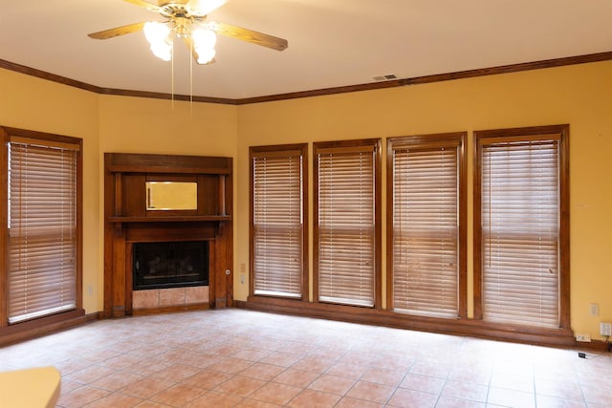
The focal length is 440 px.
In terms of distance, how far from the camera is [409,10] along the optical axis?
310cm

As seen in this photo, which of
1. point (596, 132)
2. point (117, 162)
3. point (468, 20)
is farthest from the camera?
point (117, 162)

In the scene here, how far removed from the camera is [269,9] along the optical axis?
3.09m

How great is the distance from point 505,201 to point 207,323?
11.4 feet

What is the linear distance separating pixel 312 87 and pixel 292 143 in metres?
0.72

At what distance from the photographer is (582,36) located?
3.55 meters

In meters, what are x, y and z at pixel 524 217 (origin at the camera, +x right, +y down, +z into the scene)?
(2.13, 0.13, 4.25)

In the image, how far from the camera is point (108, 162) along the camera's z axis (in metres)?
5.12

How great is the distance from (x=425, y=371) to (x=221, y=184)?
3358 mm

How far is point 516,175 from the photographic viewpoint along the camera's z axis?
427 centimetres

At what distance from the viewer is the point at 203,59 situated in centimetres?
278

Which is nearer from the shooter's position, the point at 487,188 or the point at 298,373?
the point at 298,373

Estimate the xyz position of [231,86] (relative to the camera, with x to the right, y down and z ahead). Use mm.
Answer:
(-863, -1370, 5070)

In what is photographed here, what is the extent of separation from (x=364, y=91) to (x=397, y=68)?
65cm

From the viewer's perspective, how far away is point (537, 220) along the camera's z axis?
421 cm

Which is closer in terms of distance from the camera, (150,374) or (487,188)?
(150,374)

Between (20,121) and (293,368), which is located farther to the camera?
(20,121)

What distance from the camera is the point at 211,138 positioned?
5633 mm

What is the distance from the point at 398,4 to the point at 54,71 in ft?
11.6

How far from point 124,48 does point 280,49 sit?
1.79 meters

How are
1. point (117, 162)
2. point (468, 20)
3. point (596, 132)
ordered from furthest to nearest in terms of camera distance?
1. point (117, 162)
2. point (596, 132)
3. point (468, 20)

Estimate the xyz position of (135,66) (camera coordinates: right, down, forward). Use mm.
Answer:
(-1707, -1377, 4352)

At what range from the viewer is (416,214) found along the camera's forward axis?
4719mm
